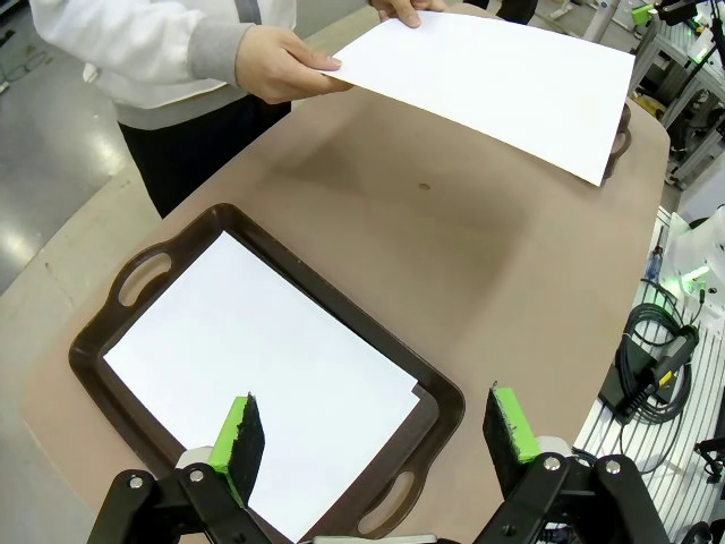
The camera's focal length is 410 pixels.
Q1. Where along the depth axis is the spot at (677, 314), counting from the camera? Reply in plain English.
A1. The spot at (677, 314) sits 0.676 metres from the camera.

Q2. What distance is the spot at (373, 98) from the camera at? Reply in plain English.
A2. From where the picture was taken, the spot at (373, 98) is about 0.627 metres away.

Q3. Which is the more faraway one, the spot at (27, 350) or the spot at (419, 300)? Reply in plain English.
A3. Out of the spot at (27, 350) and the spot at (419, 300), the one further from the camera is the spot at (27, 350).

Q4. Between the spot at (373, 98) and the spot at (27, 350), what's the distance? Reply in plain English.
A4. Going straight from the spot at (373, 98) to the spot at (27, 350) covers 1.568 metres.

